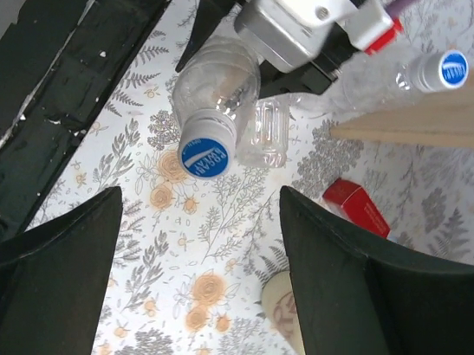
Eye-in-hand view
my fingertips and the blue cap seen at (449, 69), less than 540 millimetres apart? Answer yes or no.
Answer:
yes
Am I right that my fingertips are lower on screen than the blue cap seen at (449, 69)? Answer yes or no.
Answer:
yes
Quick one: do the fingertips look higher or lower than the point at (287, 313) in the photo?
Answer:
higher
